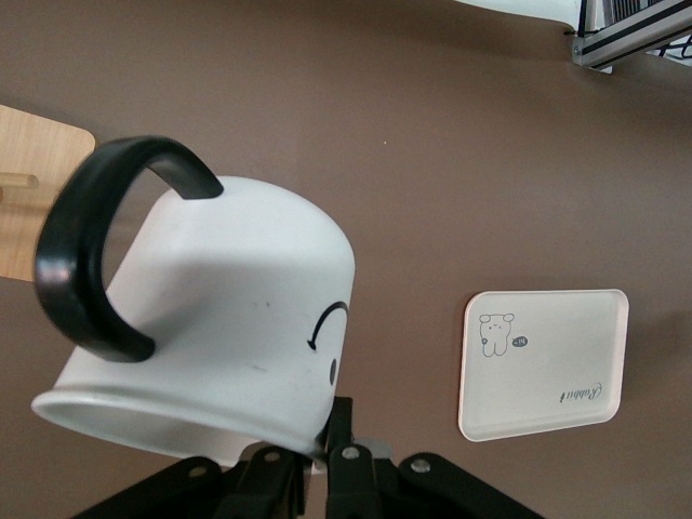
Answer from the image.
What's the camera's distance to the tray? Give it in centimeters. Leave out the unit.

64

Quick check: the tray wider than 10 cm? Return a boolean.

True

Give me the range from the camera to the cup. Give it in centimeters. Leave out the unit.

12

